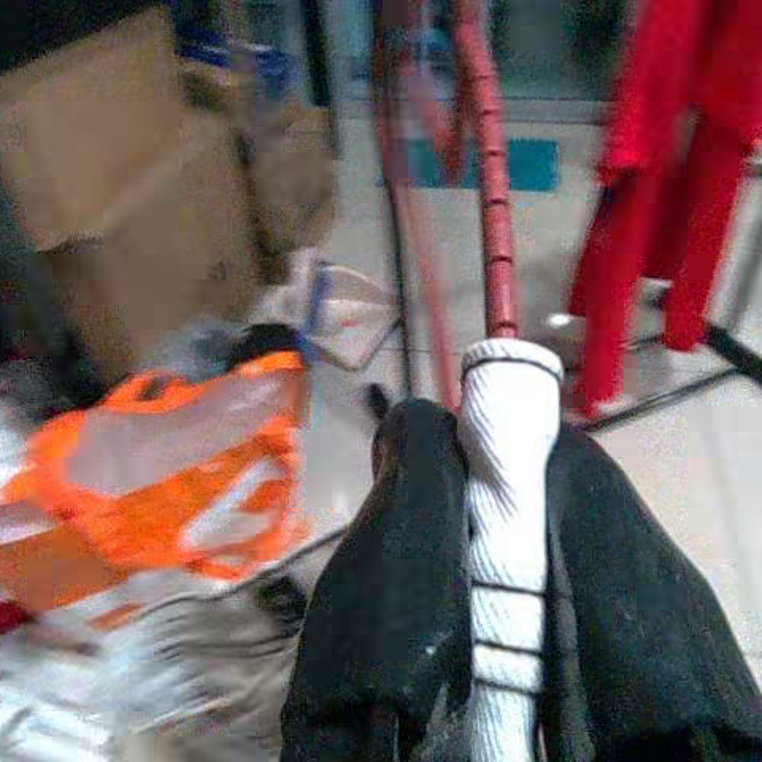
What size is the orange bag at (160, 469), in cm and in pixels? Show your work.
True size ≈ 27.7 cm
Edge pixels: (32, 473), (297, 465)
Apparent size = sqrt((297 - 32)^2 + (473 - 465)^2) = 265 px
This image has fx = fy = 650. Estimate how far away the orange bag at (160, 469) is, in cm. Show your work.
Distance = focal length * true size / apparent size = 650 * 27.7 / 265 = 67.9 cm
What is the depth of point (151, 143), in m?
1.005
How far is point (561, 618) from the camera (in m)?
0.064
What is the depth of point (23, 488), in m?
0.674
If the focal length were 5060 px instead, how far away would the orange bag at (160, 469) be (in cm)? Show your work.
Distance = focal length * true size / apparent size = 5060 * 27.7 / 265 = 528.9 cm
